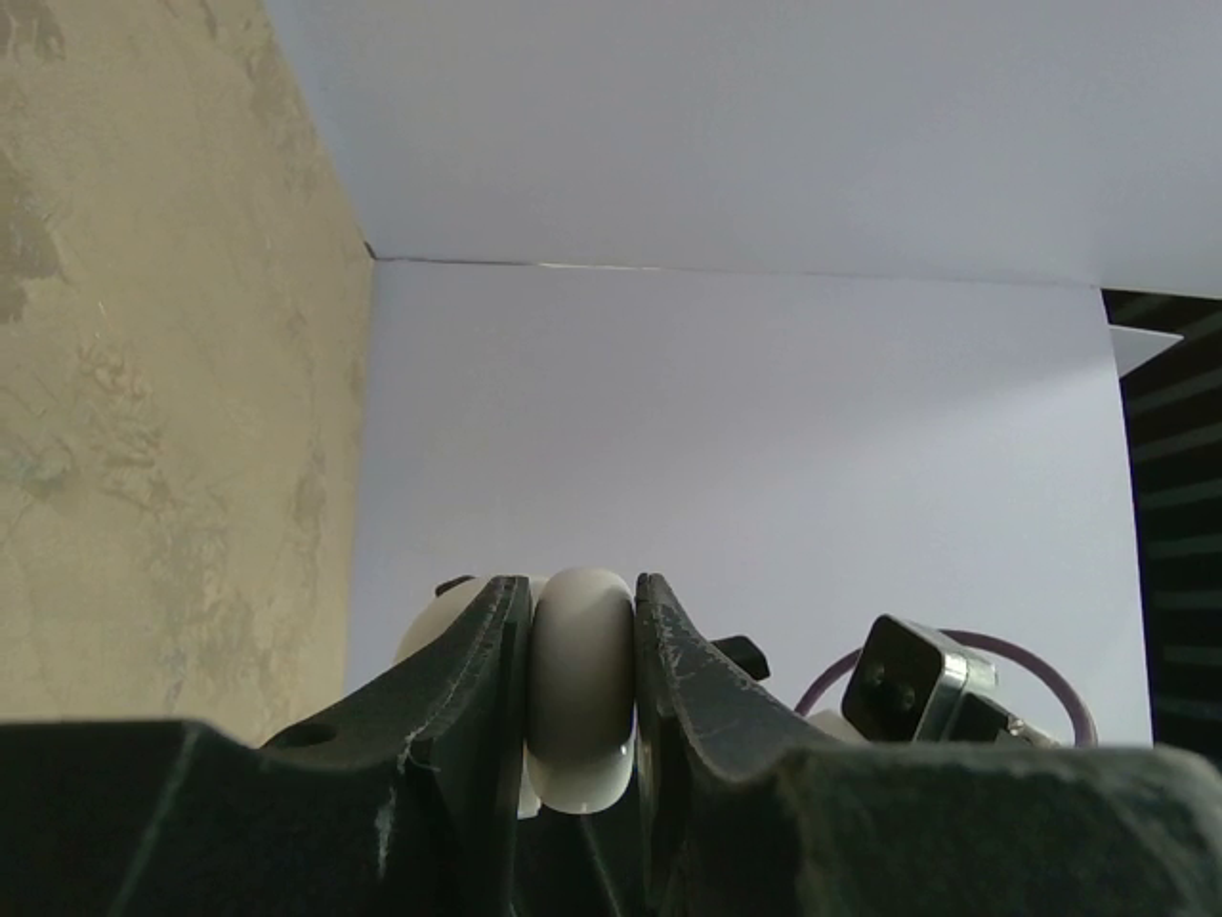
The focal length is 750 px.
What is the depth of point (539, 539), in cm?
79.9
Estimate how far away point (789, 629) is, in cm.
81.4
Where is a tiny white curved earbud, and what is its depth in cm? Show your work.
Position in the image: (579, 673)
Edge pixels: (580, 568), (580, 812)
Apparent span = 812 - 568 = 244 px
Actual span ≈ 4.4 cm
Depth = focal length * actual span / apparent span = 750 * 4.4 / 244 = 13.5 cm
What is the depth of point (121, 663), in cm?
33.2
